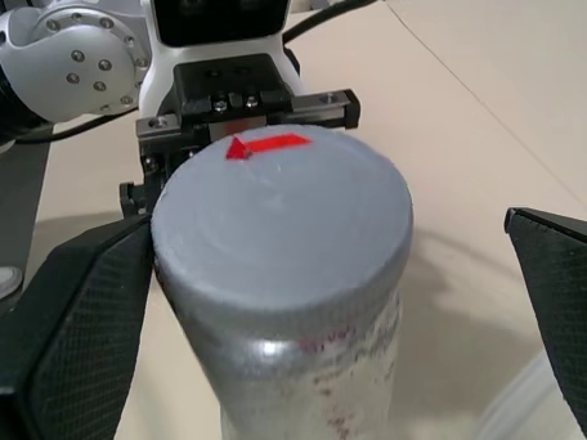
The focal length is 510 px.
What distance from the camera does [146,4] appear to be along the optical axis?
0.478ft

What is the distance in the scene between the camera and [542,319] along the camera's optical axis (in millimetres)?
92

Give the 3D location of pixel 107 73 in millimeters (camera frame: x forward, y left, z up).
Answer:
(231, 86, 68)

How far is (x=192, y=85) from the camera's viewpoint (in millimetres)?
161

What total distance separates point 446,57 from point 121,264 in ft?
1.710

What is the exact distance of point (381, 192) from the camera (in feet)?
0.302

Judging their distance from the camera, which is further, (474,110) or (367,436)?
(474,110)

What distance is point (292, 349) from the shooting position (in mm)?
80

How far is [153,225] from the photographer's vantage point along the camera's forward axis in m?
0.092

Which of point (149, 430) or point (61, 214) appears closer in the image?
point (149, 430)

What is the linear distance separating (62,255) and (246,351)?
3.1 centimetres

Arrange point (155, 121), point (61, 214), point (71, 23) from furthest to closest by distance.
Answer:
point (61, 214)
point (71, 23)
point (155, 121)

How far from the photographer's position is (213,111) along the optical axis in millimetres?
155

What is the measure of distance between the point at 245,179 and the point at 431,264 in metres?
0.259

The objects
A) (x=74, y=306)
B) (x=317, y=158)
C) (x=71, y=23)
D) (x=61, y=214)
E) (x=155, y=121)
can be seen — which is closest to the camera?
(x=74, y=306)

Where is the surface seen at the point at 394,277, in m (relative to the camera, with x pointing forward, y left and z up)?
(0.084, -0.016, -0.009)

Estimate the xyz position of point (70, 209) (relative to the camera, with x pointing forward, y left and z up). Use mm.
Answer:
(377, 166, 8)

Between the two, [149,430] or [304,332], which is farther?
[149,430]

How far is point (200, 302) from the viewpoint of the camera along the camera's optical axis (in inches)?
3.15

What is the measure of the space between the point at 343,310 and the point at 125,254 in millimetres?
35

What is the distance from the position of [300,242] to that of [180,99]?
0.310 ft

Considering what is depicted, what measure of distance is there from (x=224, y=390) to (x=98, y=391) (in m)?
0.028

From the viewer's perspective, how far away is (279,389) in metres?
0.086
